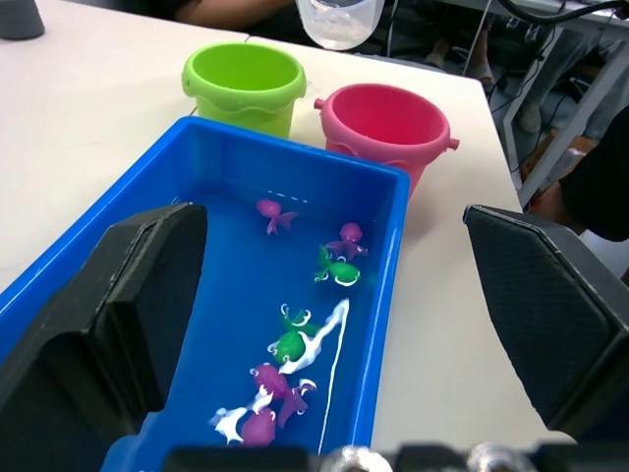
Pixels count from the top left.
- Is the spot at pixel (433,217) less than 8 inches out from the lens?
- nope
- What's the distance between the spot at pixel (534,346) and the spot at pixel (433,217)?
- 12.6 inches
- Which one's further back, the spot at pixel (472,195) or the spot at pixel (570,394)?
- the spot at pixel (472,195)
- What distance is the spot at pixel (244,406) from the camera at?
- 8.7 inches
- Calculate the distance from the spot at pixel (570,394) to the spot at pixel (244,406).
- 7.5 inches
- Guess how far the spot at pixel (242,49) is from the lens.
- 15.6 inches
- Measure how far the spot at pixel (472,195) and the spot at pixel (242,49) are from each other.
- 11.4 inches
- Estimate the camera's range to the spot at pixel (534,346).
- 2.9 inches
